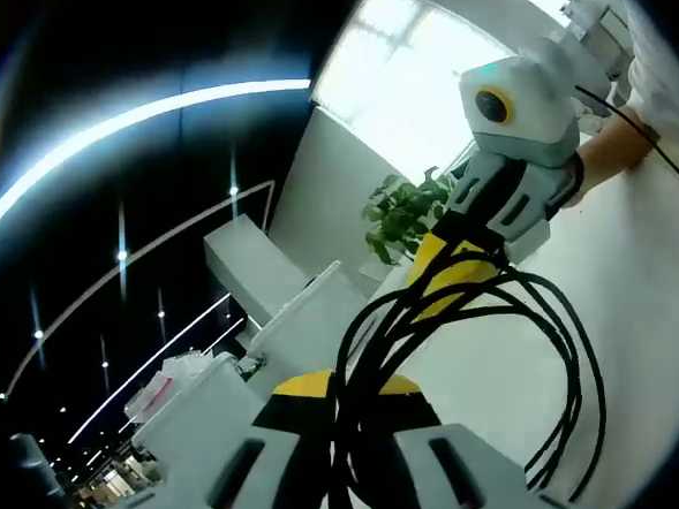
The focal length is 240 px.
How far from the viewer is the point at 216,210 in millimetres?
2877

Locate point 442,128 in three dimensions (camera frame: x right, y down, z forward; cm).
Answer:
(100.0, -124.2, 199.8)

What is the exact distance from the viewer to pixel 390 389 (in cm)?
8.1

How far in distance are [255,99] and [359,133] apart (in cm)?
125.2

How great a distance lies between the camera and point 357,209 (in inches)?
122.03

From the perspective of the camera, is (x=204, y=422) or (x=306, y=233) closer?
(x=204, y=422)

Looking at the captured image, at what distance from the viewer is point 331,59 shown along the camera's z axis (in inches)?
84.73

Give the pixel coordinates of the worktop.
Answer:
(651, 281)

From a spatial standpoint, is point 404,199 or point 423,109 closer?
point 404,199

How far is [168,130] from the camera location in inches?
63.57

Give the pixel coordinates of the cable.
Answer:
(477, 312)

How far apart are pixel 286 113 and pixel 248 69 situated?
0.903m

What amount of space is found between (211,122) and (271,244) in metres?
1.801

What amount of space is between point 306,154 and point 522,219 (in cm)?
338.5

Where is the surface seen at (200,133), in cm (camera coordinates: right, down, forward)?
(-143.5, -122.7, 194.6)

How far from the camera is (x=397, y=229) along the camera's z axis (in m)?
0.833

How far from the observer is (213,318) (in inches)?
196.77

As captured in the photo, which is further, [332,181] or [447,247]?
[332,181]

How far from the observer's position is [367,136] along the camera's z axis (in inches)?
99.03
